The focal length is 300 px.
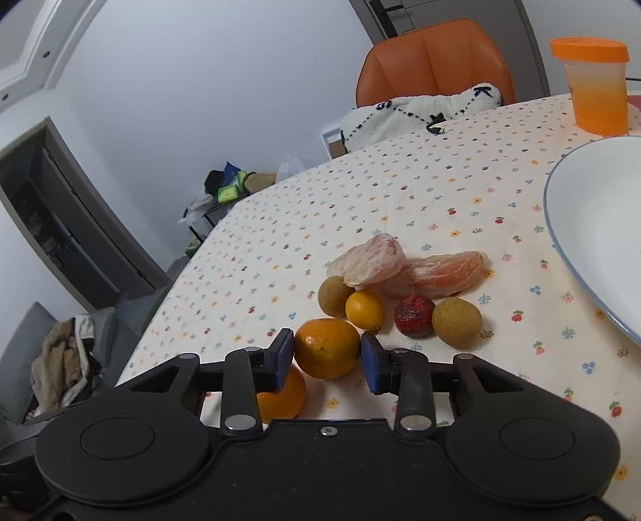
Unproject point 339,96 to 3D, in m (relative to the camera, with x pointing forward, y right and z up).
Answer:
(1.467, 0.058, 0.926)

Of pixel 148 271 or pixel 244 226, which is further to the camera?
pixel 148 271

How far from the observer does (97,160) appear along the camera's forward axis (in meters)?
1.939

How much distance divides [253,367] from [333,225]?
23.5 cm

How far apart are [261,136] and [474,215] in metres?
1.741

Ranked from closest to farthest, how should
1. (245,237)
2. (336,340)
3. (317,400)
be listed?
(336,340), (317,400), (245,237)

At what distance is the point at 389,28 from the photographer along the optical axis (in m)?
1.146

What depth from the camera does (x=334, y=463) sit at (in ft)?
0.151

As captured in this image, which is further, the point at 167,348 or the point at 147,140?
the point at 147,140

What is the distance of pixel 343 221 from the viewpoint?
0.311 meters

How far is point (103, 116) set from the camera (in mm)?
1650

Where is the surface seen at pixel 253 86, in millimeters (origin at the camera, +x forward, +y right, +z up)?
(1483, -440, 1033)

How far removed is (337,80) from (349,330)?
163.2 cm

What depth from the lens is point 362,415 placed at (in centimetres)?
14.7

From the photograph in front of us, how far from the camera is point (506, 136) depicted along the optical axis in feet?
0.940

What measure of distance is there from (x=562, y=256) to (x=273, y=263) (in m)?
0.265

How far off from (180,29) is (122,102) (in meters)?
0.759

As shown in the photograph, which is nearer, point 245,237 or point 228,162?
point 245,237

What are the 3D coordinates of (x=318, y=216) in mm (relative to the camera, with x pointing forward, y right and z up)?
(345, -13, 56)

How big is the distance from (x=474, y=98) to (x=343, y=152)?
1060 mm

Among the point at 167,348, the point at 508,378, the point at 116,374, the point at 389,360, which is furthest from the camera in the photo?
the point at 116,374

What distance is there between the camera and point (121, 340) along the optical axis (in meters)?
1.216

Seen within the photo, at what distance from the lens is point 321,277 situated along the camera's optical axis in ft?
0.841
